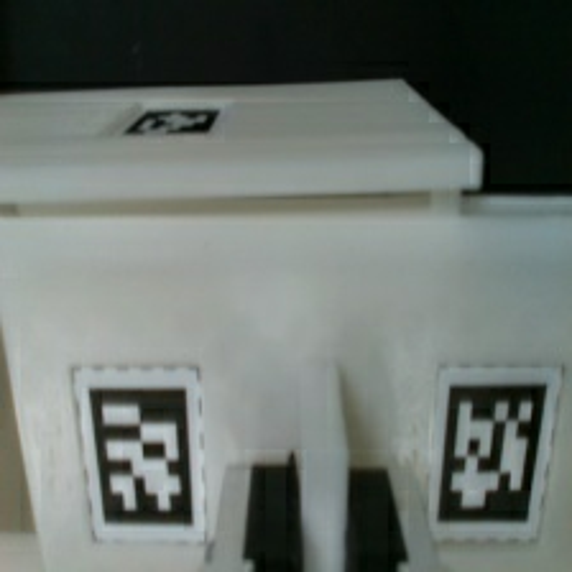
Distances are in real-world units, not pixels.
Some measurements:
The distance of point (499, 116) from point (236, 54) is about 8.2 centimeters.
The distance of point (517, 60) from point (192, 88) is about 9.8 centimeters.
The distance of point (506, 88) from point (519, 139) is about 1.0 centimeters.
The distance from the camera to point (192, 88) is 12.3 centimeters.
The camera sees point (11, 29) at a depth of 12.2 centimeters.
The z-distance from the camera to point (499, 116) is 12.5 centimeters.
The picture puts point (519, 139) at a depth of 12.6 centimeters.
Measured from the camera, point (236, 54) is 12.3 centimeters away.
